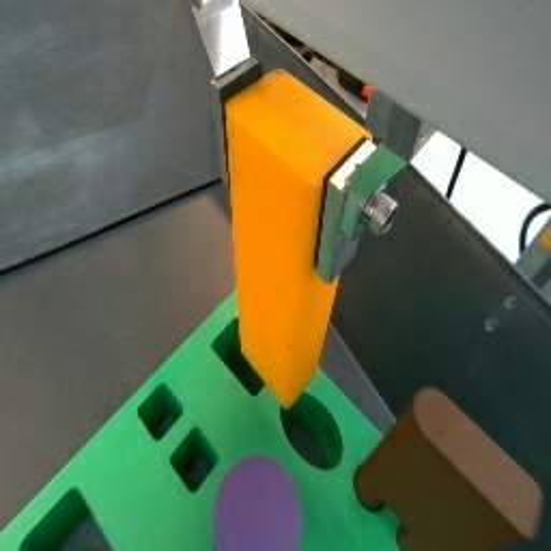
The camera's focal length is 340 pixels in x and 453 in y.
What is the distance between the camera and the spot at 123,186? Answer in cm. Answer: It's roughly 40.3cm from the lens.
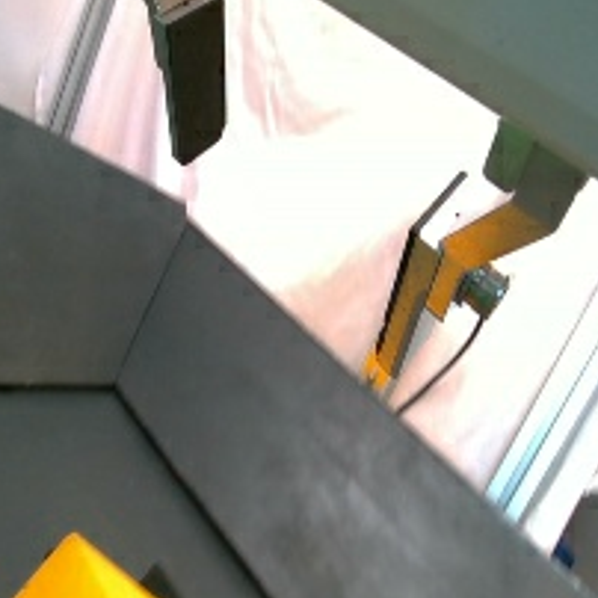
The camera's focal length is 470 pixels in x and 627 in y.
What is the distance between the camera and the spot at 128,504? Answer in cm. Answer: It's roughly 39.4cm from the lens.
